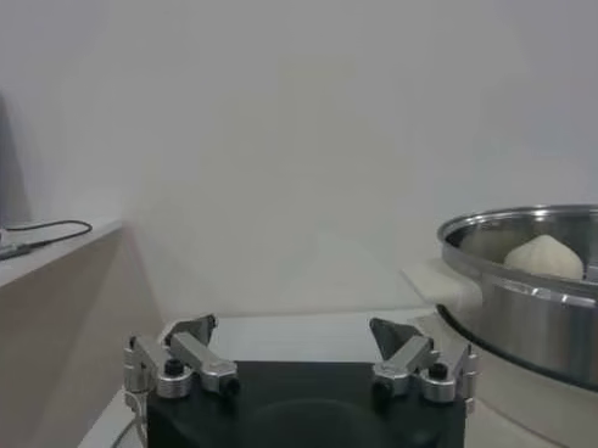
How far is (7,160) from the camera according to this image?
698 mm

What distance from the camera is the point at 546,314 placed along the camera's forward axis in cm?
28.4

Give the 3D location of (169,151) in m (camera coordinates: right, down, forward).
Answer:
(-0.227, -0.127, 0.693)

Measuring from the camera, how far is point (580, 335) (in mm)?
272

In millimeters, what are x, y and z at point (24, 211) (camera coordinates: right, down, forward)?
(-508, -24, 712)

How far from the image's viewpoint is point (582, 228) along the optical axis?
18.23 inches

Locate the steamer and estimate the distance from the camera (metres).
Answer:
(570,304), 0.271 metres

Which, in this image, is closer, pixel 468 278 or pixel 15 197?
pixel 468 278

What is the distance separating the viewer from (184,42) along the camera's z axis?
66.2 cm

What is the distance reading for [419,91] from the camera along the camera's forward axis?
673 mm

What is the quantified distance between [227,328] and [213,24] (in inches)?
20.27

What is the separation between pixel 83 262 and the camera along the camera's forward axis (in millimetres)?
726

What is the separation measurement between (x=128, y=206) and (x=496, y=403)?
2.060ft

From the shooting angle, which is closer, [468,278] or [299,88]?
[468,278]

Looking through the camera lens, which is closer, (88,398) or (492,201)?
(492,201)

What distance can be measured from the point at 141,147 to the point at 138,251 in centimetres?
18.8

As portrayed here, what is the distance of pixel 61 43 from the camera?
664 mm

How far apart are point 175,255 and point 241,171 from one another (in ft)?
0.645
